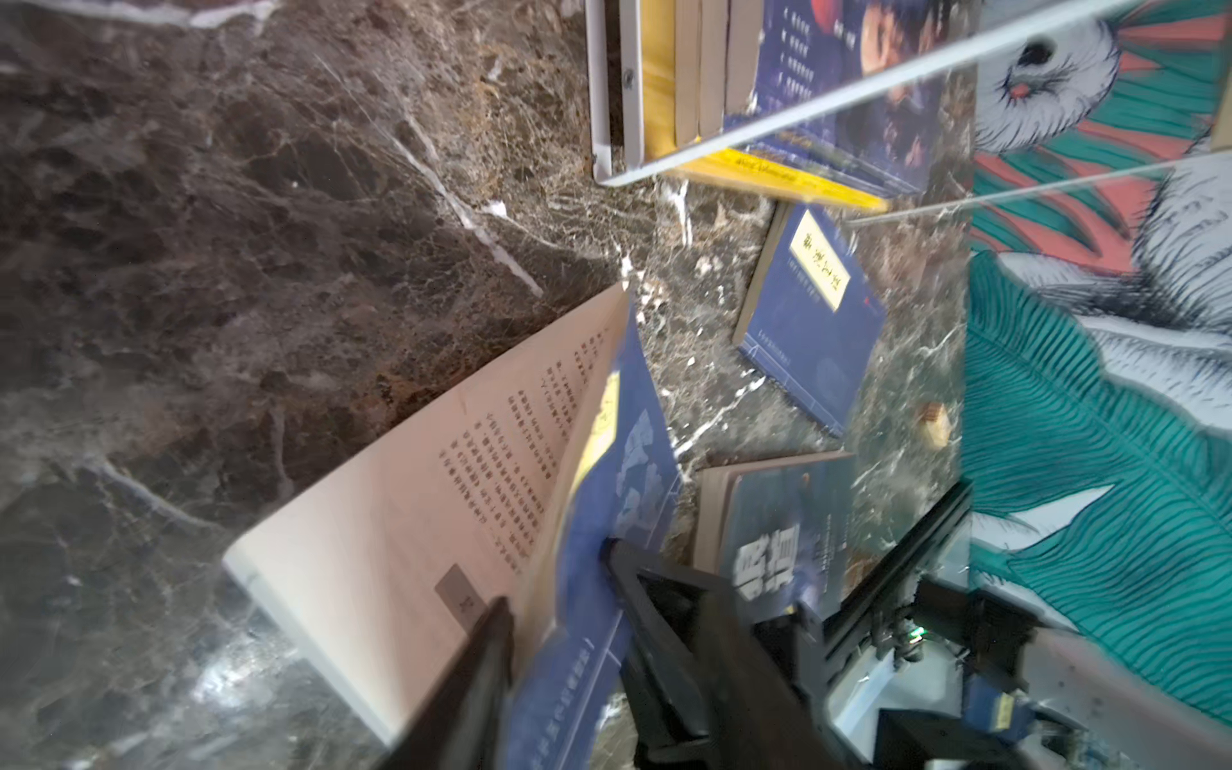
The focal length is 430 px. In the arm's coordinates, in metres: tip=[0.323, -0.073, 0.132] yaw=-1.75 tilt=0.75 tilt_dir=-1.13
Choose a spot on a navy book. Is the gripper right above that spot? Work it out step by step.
Navy book: pixel (815, 314)
Spot straight below the gripper: (431, 484)
Gap right in the image ≈ 0.309 m
Gap up in the image ≈ 0.080 m
Image right, in the arm's axes = (cos(yaw), sin(yaw)) = (cos(-1.75), sin(-1.75)) = (-0.178, -0.984)
Image up, in the arm's axes = (-sin(yaw), cos(yaw)) = (0.984, -0.178)
Move = gap right · image right + gap up · image up = 0.309 · (-0.178, -0.984) + 0.080 · (0.984, -0.178) = (0.024, -0.318) m
Goal = tip + move = (0.323, -0.073) + (0.024, -0.318) = (0.347, -0.391) m
Length of the move = √(0.024² + (-0.318)²) = 0.319 m
Lined up (within 0.02 m)? 0.319 ≥ 0.02, so no
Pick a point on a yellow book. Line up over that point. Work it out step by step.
Yellow book: pixel (729, 169)
Spot straight below the gripper: (431, 484)
Gap right in the image ≈ 0.147 m
Gap up in the image ≈ 0.144 m
Image right, in the arm's axes = (cos(yaw), sin(yaw)) = (cos(-1.75), sin(-1.75)) = (-0.178, -0.984)
Image up, in the arm's axes = (-sin(yaw), cos(yaw)) = (0.984, -0.178)
Move = gap right · image right + gap up · image up = 0.147 · (-0.178, -0.984) + 0.144 · (0.984, -0.178) = (0.116, -0.170) m
Goal = tip + move = (0.323, -0.073) + (0.116, -0.170) = (0.439, -0.243) m
Length of the move = √(0.116² + (-0.170)²) = 0.206 m
Lined up already (within 0.02 m)? 0.206 ≥ 0.02, so no
